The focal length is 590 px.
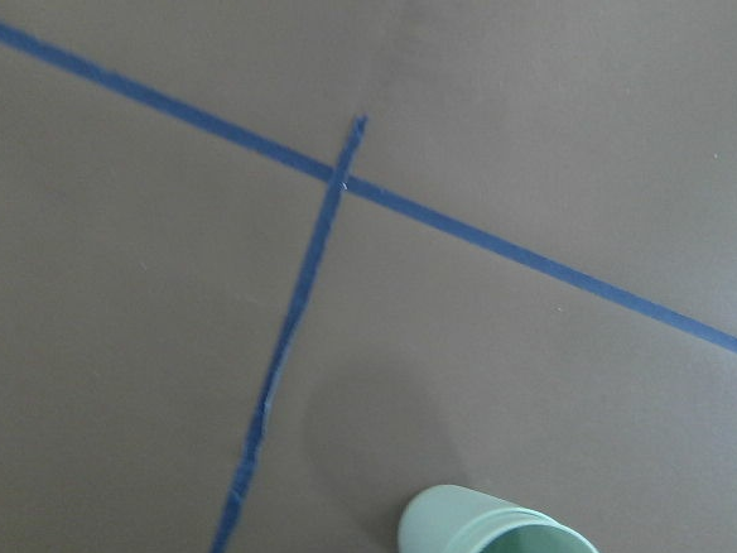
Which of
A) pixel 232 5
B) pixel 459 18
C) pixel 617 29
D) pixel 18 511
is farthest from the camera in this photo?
pixel 617 29

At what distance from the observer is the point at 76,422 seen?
294 mm

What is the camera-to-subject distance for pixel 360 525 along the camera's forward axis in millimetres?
325

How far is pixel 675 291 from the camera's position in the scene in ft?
1.27

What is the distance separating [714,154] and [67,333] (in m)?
0.42

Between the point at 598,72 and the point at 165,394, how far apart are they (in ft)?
1.09

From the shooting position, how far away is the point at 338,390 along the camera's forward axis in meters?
0.33

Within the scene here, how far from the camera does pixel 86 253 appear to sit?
0.990 feet

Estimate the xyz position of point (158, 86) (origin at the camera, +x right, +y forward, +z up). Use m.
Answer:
(-0.113, 0.317, 0.102)

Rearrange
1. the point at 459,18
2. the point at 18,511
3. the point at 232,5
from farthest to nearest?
the point at 459,18 → the point at 232,5 → the point at 18,511

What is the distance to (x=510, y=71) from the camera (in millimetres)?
370

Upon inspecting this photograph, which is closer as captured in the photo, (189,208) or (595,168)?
(189,208)

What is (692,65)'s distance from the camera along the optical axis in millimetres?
405

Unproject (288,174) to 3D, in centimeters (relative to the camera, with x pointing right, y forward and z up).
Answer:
(-4.5, 33.0, 5.7)

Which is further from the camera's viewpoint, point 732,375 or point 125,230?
point 732,375

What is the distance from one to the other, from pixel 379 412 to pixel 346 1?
0.785ft

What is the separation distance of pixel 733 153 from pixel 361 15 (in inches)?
10.79

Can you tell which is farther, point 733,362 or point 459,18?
point 733,362

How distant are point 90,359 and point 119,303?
3.1 cm

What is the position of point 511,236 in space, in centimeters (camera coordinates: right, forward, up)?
(8.8, 36.2, 2.4)

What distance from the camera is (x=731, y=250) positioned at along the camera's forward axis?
402 millimetres

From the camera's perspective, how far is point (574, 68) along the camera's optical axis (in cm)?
38.2

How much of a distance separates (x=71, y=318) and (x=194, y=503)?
0.11 meters
